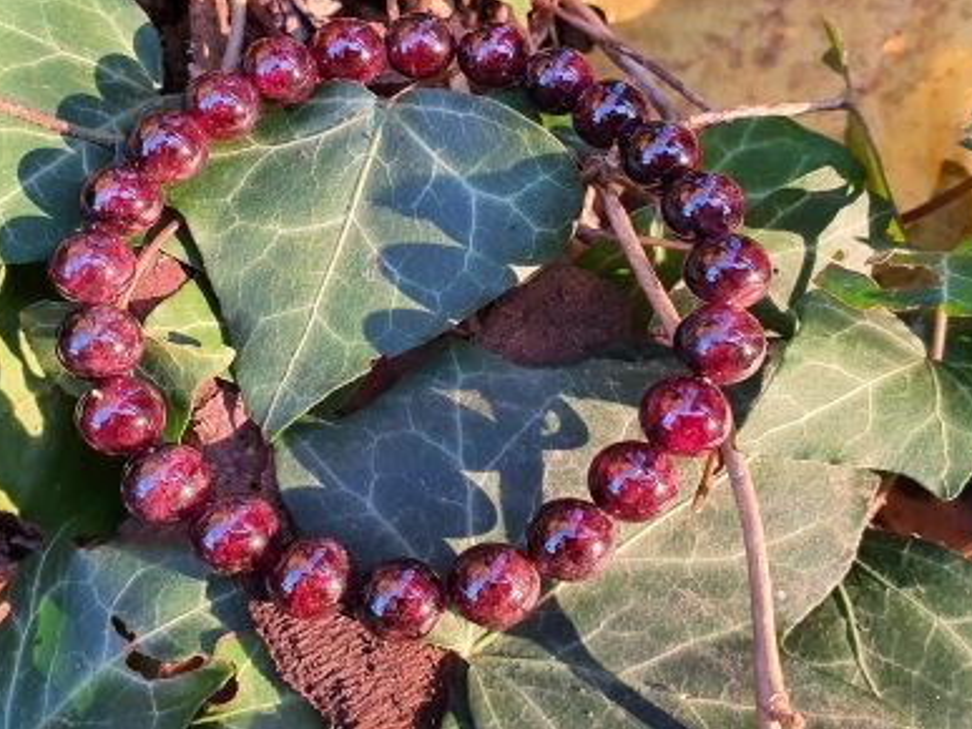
What's the z-distance of the heart-shaped leaf at <370, 232> from the camera in centimeters?
The heart-shaped leaf at <370, 232> is at a depth of 22 centimeters.
I'm trying to tell which is farther from the camera, the beaded bracelet or the surface at <943, 224>.
Comparing how far the beaded bracelet and the surface at <943, 224> are from the camera, the farther is the surface at <943, 224>.
Where along the depth axis is the dark red bead at <493, 586>, counting from the camera in centimeters?
The depth of the dark red bead at <493, 586> is 21 centimeters.
Find the distance between the surface at <656, 602> and the camera. Answer in centimeters.
Measured from the camera, the surface at <656, 602> is 22 centimeters away.
